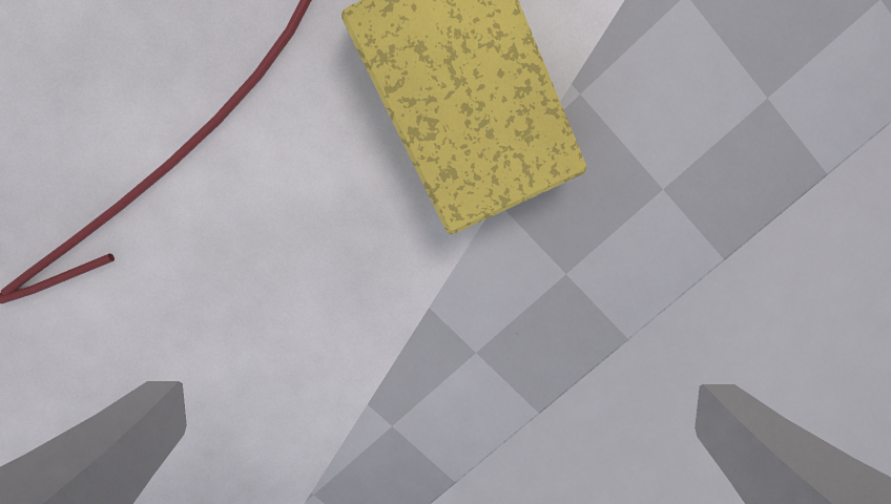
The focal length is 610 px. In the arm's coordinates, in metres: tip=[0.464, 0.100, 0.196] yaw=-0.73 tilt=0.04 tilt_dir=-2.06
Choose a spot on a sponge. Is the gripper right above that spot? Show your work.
Sponge: at (467, 101)
Where the gripper would land: (439, 227)
Offset right in the image ~ 0.010 m
Offset up in the image ~ 0.056 m
Image right, in the arm's axes = (cos(yaw), sin(yaw)) = (cos(-0.73), sin(-0.73)) = (0.745, -0.667)
Image up, in the arm's axes = (-sin(yaw), cos(yaw)) = (0.667, 0.745)
Move = offset right * image right + offset up * image up = 0.010 * (0.745, -0.667) + 0.056 * (0.667, 0.745) = (0.045, 0.035) m
New position = tip + move = (0.464, 0.100) + (0.045, 0.035) = (0.509, 0.135) m
Distance to move = sqrt(0.045**2 + 0.035**2) = 0.057 m
Lined up (within 0.02 m)? 0.057 >= 0.02, so no
